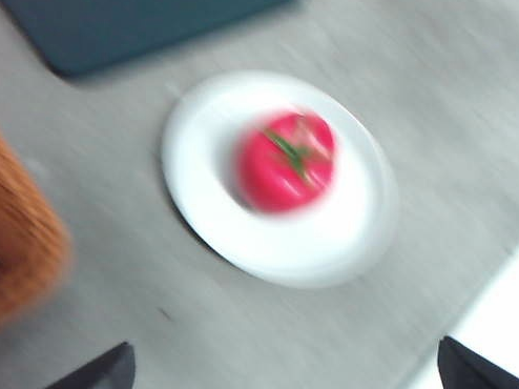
Please determine how far apart the plate @ x=349, y=230 and the tomato @ x=286, y=160 are. [cm] Return JSON.
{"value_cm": 8.4}

The plate @ x=349, y=230 — how wide is it in reality in cm? Return JSON.
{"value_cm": 21.0}

The plate @ x=349, y=230 is how far from the camera in cm? Return JSON.
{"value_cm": 39.4}

